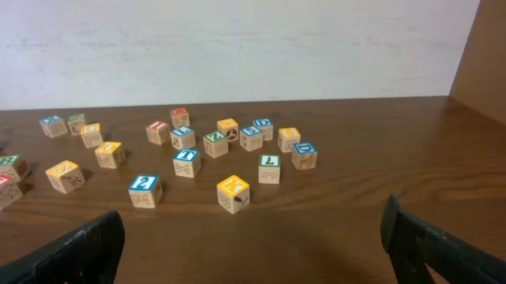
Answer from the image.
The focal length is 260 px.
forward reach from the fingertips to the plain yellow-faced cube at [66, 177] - 21.7 cm
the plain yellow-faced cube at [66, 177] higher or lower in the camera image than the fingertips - Higher
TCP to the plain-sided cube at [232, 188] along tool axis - 18.9 cm
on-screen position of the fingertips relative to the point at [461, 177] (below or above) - Below
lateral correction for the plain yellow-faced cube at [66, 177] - Left
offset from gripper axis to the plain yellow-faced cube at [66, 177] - Left 25.0 cm, down 11.5 cm
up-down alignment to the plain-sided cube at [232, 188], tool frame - Down 11.2 cm
